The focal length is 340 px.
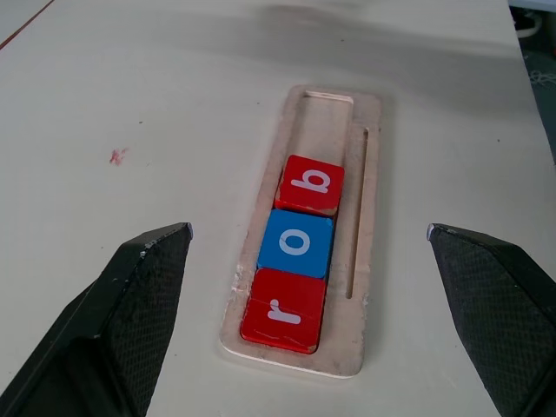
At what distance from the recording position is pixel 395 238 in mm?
169

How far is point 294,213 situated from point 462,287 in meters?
0.092

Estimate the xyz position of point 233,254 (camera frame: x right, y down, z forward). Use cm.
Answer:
(-2.1, 2.2, 16.5)

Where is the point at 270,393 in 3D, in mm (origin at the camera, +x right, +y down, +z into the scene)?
(-3, 73, 134)

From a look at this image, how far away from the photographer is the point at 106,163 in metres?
0.193

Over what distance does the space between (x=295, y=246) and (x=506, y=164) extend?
136mm

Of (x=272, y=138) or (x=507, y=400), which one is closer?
(x=507, y=400)

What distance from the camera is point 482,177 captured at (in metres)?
0.189

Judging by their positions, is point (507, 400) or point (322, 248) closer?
point (507, 400)

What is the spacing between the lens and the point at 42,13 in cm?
27.1

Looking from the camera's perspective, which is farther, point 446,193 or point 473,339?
point 446,193

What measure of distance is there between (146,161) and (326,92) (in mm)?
118

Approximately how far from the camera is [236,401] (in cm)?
13.2

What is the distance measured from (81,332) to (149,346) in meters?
0.019

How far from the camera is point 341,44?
0.248 m

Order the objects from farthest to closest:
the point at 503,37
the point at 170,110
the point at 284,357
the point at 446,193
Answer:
1. the point at 503,37
2. the point at 170,110
3. the point at 446,193
4. the point at 284,357

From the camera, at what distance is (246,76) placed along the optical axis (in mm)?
232

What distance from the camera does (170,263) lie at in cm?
8.6

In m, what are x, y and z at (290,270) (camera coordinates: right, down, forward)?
(0.006, 0.027, 0.150)

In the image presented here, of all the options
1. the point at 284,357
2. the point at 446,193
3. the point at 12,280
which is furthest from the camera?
the point at 446,193

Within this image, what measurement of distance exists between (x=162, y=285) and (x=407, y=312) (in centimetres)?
11.2

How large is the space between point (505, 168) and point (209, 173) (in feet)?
0.550

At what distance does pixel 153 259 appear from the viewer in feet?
0.249
